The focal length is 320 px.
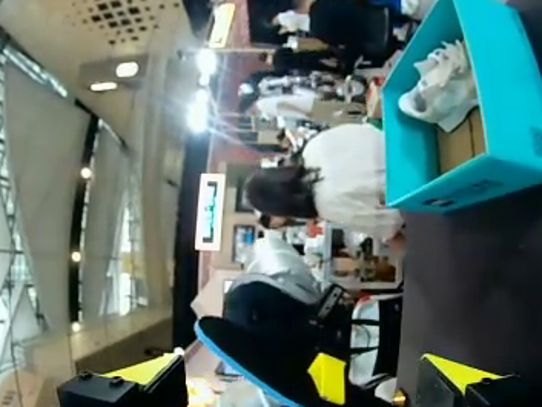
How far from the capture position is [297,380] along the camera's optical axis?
0.200 meters

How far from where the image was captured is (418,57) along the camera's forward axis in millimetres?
547

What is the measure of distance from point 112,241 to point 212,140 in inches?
114.89

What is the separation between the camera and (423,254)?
74.5 centimetres

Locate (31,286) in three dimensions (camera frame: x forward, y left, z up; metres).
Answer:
(4.162, 4.025, -1.198)

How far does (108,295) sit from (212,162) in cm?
352.5

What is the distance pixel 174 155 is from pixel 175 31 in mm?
2704

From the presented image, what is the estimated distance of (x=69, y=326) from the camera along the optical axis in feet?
15.470

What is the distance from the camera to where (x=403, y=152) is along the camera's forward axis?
2.223 feet

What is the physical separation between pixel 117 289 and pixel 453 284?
6.690 m

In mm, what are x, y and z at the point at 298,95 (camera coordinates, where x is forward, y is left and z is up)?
(4338, -359, 1506)

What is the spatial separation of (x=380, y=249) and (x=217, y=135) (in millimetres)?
4916

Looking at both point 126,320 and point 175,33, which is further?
point 126,320

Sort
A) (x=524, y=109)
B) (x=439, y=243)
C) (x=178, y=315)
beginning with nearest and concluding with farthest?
(x=524, y=109) → (x=439, y=243) → (x=178, y=315)

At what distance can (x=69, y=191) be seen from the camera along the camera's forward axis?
508.1 centimetres

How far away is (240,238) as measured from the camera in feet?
22.359

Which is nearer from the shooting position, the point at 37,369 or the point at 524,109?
the point at 524,109

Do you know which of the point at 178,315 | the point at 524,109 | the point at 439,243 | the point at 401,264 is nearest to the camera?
the point at 524,109

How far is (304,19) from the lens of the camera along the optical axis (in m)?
4.228

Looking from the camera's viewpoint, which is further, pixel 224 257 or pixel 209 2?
pixel 224 257

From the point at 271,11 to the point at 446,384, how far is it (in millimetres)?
6186

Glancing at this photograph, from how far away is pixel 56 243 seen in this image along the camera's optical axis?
15.543ft

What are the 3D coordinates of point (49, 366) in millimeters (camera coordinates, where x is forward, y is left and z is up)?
(4034, 3869, -2563)
